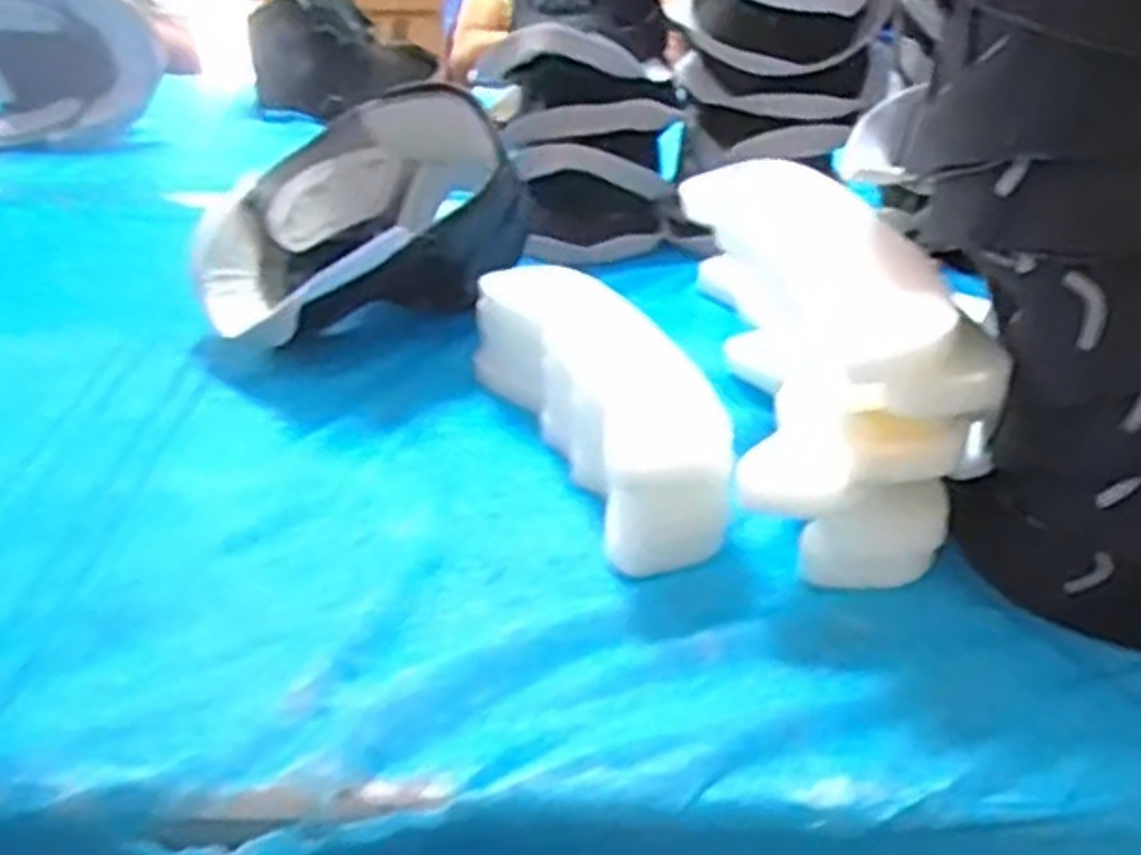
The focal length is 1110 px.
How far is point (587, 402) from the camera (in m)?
0.641
